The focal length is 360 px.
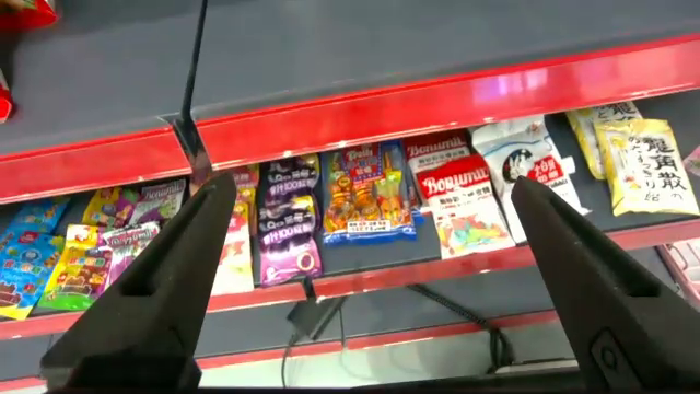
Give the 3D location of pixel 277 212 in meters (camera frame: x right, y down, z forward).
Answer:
(-0.134, 0.015, 0.674)

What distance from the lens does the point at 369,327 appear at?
37.80 inches

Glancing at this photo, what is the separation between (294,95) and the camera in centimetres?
25.9

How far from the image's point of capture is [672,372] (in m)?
0.06

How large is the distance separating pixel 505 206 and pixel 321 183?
0.34 metres

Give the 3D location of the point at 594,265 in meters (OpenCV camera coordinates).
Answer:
(0.059, 0.014, 0.085)

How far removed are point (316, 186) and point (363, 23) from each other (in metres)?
0.42

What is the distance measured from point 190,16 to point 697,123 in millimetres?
874

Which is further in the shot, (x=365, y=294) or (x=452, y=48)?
(x=365, y=294)

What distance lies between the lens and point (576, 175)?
65.0 cm

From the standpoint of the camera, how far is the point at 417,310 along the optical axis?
0.96 metres

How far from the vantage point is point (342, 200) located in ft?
2.14

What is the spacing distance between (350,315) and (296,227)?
1.397 feet

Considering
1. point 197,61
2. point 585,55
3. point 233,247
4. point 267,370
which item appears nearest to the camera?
point 585,55

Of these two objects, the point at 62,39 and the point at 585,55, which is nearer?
the point at 585,55

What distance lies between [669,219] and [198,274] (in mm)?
768

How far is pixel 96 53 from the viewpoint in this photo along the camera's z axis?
1.077 ft

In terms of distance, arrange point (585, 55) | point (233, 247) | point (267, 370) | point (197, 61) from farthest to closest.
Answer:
point (267, 370), point (233, 247), point (197, 61), point (585, 55)

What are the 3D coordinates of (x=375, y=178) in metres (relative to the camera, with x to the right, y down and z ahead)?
(0.050, -0.048, 0.661)

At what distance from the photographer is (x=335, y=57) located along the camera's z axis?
0.27 metres

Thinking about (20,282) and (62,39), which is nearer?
(62,39)

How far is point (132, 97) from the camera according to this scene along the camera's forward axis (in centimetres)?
28.6

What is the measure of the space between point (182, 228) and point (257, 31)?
26.6 centimetres
